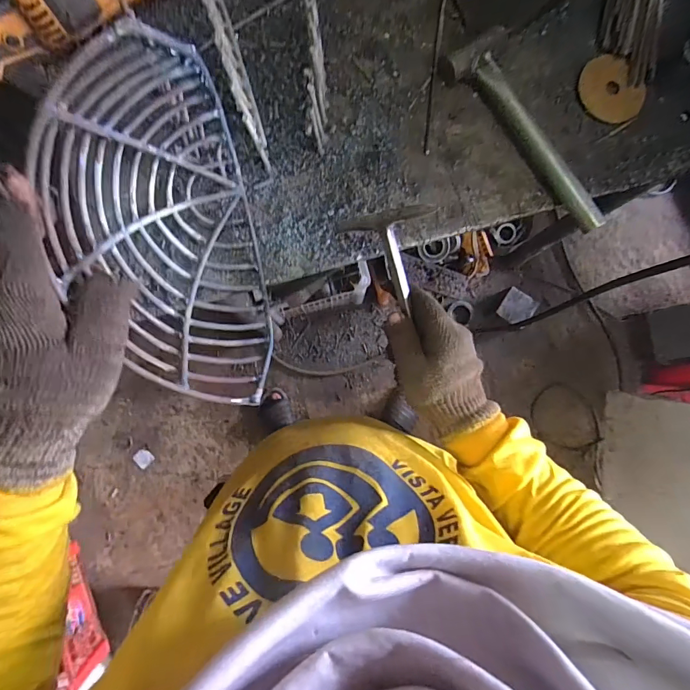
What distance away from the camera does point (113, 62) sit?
22.7 centimetres

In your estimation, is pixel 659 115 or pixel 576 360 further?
pixel 576 360

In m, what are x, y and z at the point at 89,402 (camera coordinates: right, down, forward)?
(-0.161, 0.037, 0.260)

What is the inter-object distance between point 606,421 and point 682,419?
9.73 inches

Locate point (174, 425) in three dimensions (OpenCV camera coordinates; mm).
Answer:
(-538, 254, 1299)

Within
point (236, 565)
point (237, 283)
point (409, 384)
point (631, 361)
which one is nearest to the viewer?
point (236, 565)

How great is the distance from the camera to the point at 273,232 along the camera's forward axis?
0.434 meters

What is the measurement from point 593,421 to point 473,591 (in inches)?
52.85

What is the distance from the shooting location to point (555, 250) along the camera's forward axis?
1342 mm

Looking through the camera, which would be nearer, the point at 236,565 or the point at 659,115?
the point at 236,565

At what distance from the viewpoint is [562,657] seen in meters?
0.156

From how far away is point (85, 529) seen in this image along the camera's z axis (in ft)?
4.081

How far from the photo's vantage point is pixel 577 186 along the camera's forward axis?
16.52 inches

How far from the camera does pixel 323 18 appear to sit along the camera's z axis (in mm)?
452

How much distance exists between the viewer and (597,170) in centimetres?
44.8

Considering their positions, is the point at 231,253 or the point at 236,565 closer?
the point at 236,565

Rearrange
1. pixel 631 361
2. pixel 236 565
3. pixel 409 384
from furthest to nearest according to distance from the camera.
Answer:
1. pixel 631 361
2. pixel 409 384
3. pixel 236 565

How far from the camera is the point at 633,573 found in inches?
12.03

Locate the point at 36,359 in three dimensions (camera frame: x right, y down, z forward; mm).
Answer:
(-176, 8, 235)

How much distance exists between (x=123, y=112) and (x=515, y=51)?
422mm

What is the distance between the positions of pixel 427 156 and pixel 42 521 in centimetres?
46.5

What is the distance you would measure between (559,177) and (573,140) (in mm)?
66

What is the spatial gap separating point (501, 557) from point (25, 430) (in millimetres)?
270
